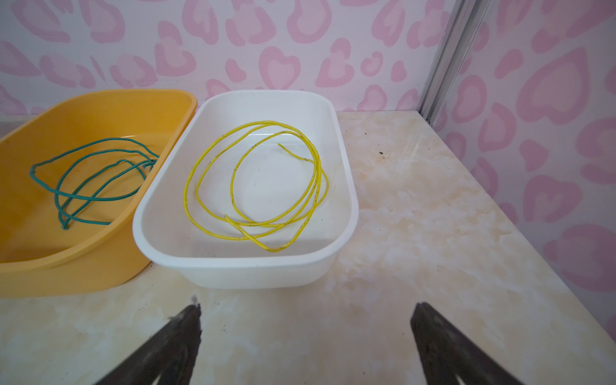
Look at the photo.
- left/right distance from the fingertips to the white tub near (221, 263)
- Probably 5 centimeters left.
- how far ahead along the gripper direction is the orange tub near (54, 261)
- Something like 4 centimeters.
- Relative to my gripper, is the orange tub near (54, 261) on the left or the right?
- For the orange tub near (54, 261), it's left.
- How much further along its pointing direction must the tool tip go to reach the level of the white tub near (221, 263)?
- 4 centimeters or so.
